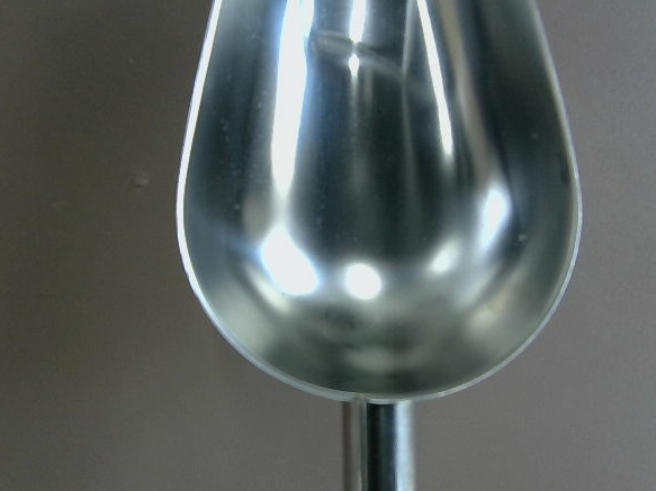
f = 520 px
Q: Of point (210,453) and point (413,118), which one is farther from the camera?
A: Point (210,453) is further away.
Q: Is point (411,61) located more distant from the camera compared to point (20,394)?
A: no
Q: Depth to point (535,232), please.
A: The depth is 6.1 inches.
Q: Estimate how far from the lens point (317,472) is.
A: It's 9.7 inches away.
